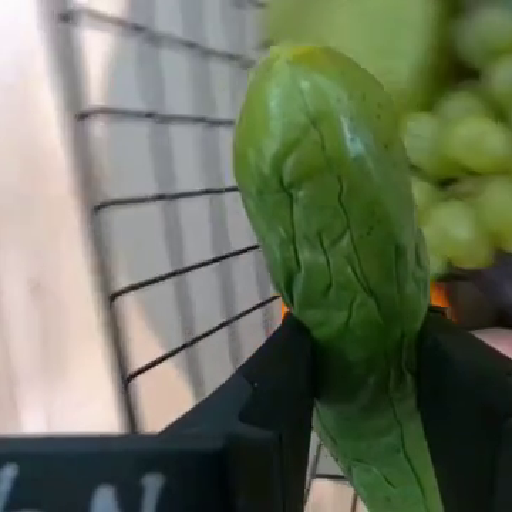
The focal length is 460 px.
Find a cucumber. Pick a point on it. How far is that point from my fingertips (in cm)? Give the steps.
Where the fingertips would meet: pixel (361, 334), depth ~ 10.9 cm
Cucumber: pixel (337, 263), depth ~ 8.3 cm
Forward = object depth - fingertip depth = 8.3 - 10.9 = -2.6 cm
Right of the fingertips ~ -0.7 cm
Down from the fingertips ~ -1.7 cm
Total distance = sqrt(forward**2 + right**2 + down**2) = sqrt((-2.6)**2 + (-0.7)**2 + (-1.7)**2) = 3.2 cm
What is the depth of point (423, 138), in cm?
16.0
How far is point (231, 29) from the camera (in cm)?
23.8
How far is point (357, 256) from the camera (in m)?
0.082
